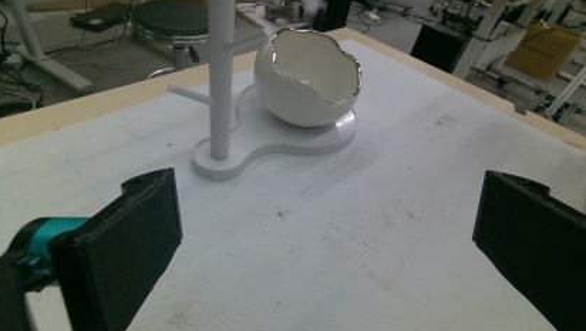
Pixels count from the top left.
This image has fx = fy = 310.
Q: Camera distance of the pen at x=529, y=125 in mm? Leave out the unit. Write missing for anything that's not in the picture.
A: missing
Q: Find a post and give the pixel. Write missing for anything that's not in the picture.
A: x=221, y=80
